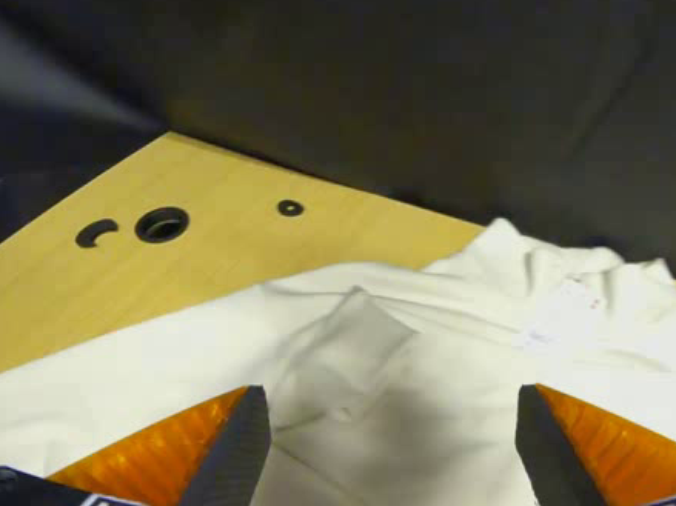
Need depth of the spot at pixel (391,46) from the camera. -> 28.1 cm.
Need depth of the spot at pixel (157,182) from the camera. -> 51.2 cm.
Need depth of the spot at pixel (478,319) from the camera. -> 34.6 cm.
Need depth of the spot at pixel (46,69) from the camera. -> 47.6 cm.
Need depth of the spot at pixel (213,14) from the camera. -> 31.5 cm.
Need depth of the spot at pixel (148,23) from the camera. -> 35.2 cm.
